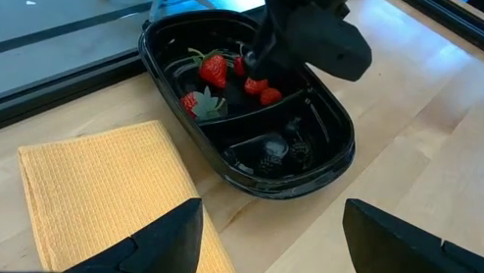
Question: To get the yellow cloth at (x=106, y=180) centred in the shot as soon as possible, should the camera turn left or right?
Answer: Left

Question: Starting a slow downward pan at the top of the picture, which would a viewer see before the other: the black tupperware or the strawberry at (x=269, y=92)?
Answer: The strawberry

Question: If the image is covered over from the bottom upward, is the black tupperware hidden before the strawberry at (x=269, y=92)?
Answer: Yes

